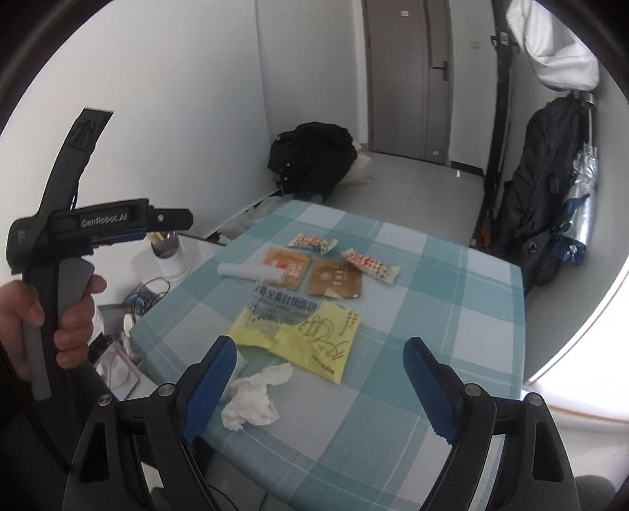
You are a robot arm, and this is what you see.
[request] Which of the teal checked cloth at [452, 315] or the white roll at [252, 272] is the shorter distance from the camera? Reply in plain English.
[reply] The teal checked cloth is closer to the camera.
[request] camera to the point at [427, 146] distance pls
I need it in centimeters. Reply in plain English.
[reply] About 200.5 cm from the camera.
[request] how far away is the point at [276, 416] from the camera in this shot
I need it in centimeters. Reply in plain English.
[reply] Looks like 18.3 cm.
